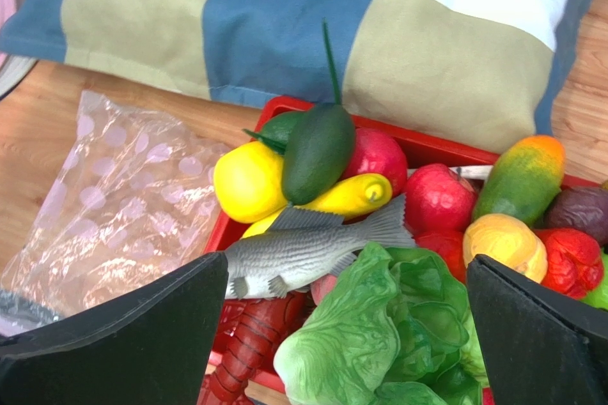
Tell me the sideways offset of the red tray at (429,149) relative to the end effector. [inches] 3.5 to the right
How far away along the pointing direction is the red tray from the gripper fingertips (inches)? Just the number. 10.0
